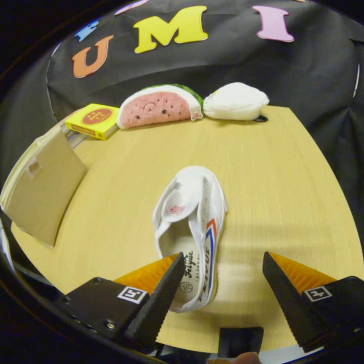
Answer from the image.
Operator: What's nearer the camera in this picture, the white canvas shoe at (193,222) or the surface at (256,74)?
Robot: white canvas shoe at (193,222)
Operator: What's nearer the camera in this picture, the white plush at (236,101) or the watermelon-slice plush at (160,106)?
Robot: white plush
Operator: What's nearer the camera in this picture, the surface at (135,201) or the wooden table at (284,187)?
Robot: wooden table at (284,187)
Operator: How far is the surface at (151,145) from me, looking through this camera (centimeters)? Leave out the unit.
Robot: 43.4
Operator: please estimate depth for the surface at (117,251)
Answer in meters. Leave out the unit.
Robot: 0.223
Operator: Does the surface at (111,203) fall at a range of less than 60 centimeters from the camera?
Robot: Yes
